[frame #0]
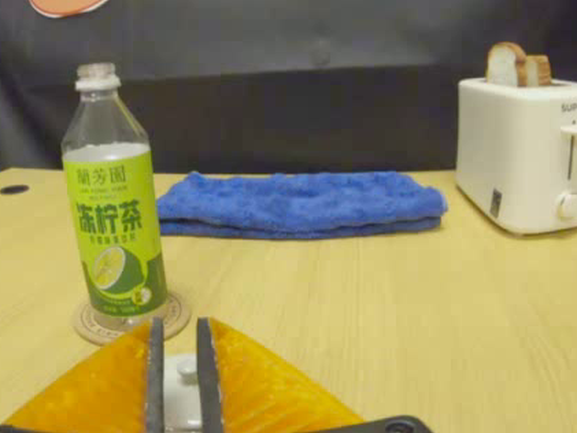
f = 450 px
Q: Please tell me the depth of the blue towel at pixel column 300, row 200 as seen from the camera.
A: 50.9 cm.
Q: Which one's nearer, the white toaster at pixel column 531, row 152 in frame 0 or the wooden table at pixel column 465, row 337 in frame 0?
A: The wooden table.
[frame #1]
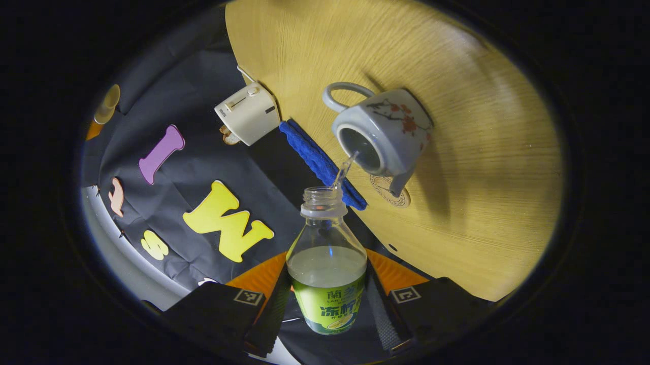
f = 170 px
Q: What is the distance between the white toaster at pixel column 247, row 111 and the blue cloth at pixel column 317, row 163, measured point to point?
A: 23.9 cm.
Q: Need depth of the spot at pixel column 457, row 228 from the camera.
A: 15.0 cm.
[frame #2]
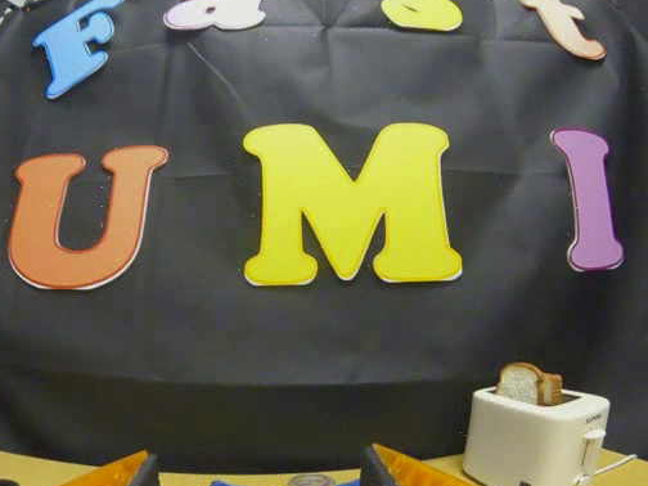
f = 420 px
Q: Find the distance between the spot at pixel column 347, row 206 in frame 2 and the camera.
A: 61.1 cm.
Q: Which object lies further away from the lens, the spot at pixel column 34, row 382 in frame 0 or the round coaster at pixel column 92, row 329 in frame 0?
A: The round coaster at pixel column 92, row 329 in frame 0.
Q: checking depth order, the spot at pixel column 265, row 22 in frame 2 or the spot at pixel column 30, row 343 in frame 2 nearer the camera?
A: The spot at pixel column 30, row 343 in frame 2.
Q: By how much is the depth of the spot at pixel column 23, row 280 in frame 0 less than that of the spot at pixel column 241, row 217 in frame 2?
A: 23.3 cm.
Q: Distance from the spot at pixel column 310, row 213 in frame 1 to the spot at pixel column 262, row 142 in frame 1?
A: 55.3 cm.
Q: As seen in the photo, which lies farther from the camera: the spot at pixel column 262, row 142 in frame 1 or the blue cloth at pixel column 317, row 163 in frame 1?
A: The spot at pixel column 262, row 142 in frame 1.
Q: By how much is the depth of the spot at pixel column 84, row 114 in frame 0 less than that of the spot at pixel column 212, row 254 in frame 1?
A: 31.6 cm.
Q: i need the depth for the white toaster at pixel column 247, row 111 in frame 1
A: 33.7 cm.
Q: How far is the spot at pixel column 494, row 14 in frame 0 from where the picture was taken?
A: 49.5 cm.
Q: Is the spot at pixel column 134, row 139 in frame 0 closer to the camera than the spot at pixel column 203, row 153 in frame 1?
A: Yes.
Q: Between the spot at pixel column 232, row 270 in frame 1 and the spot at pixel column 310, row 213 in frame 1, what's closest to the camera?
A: The spot at pixel column 310, row 213 in frame 1.
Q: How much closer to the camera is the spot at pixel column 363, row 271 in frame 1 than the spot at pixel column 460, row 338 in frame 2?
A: 49.2 cm.
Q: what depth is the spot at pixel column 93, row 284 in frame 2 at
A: 54.6 cm.
